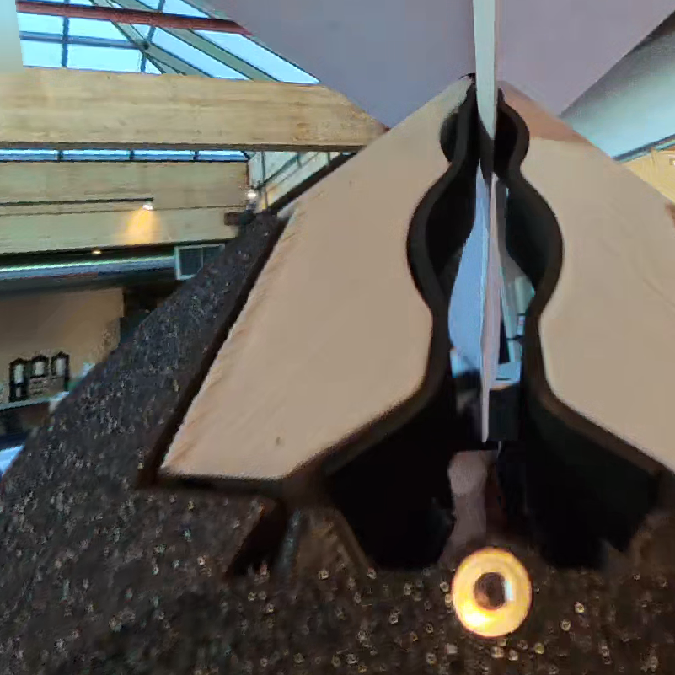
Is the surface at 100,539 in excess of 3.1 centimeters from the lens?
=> Yep.
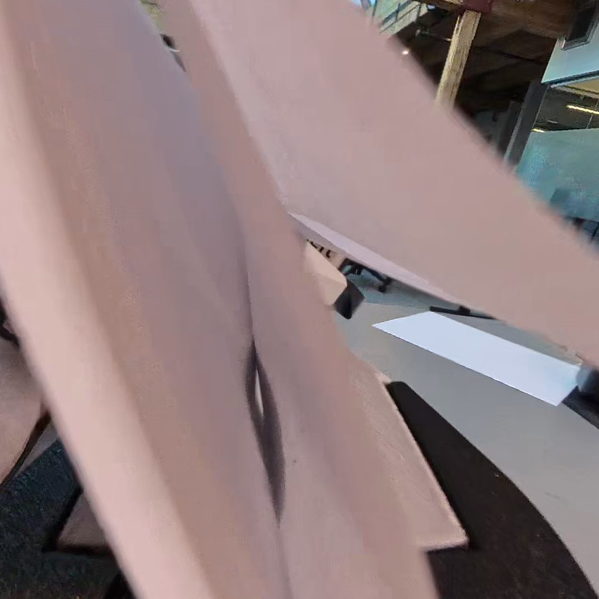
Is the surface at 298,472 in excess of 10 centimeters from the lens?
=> Nope.
